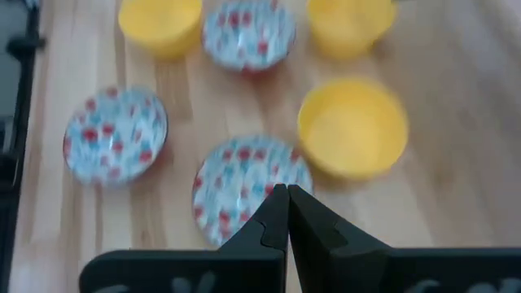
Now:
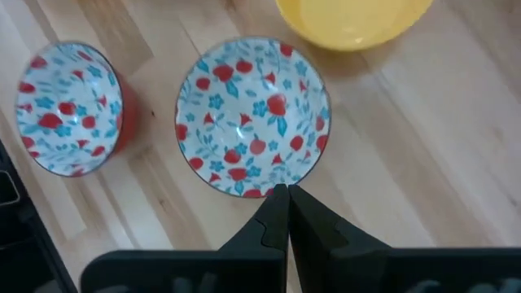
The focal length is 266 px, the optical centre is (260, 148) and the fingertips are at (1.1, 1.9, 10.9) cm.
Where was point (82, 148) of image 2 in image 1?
[102, 165]
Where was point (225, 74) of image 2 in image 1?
[244, 155]
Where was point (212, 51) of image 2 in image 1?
[244, 137]
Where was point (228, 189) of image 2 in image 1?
[215, 242]
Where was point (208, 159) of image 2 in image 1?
[207, 211]
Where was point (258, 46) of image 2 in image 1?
[276, 146]
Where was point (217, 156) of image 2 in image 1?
[214, 212]
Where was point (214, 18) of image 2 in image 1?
[249, 115]
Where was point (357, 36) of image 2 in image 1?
[344, 163]
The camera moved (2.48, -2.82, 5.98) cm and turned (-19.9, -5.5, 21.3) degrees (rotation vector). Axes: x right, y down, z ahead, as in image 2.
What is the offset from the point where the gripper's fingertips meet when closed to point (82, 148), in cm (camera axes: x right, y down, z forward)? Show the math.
Match in image 1: (102, 165)
Lens distortion: small
With the camera's turn undone = (102, 165) rotated by (19.9, 5.5, -21.3) degrees = (133, 125)
Shift in x = 133 − 82 = 51 px
Pixels from centre = 133 − 260 = -127 px
Depth = (focal length × move right − pixels from centre × move ahead) / shift = (266 × 2.48 − (-127) × 5.98) / 51 = (659.68 − (-759.46)) / 51 = 1419.14 / 51 = 27.8 cm
Right of the camera ≈ -18.9 cm
Down from the camera ≈ 0.0 cm
From the fingertips = (right, down, depth) − fingertips = (-18.9, 0.0, 27.8) − (1.1, 1.9, 10.9) = (-20.0, -1.9, 16.9) cm
Between the fingers? no
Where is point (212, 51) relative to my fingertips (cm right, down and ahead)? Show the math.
Match in image 1: (244, 137)
Lens distortion: small
With the camera's turn undone = (244, 137) rotated by (19.9, 5.5, -21.3) degrees = (248, 44)
Shift in x = 248 − 212 = 36 px
Pixels from centre = 248 − 260 = -12 px
Depth = (focal length × move right − pixels from centre × move ahead) / shift = (266 × 2.48 − (-12) × 5.98) / 36 = (659.68 − (-71.76)) / 36 = 731.44 / 36 = 20.3 cm
Right of the camera = (x − centre x) × depth / focal length = (212 − 260) × 20.3 / 266 = -3.7 cm
Down from the camera = (y − centre y) × depth / focal length = (51 − 148) × 20.3 / 266 = -7.4 cm
From the fingertips = (right, down, depth) − fingertips = (-3.7, -7.4, 20.3) − (1.1, 1.9, 10.9) = (-4.8, -9.3, 9.4) cm
Between the fingers? no
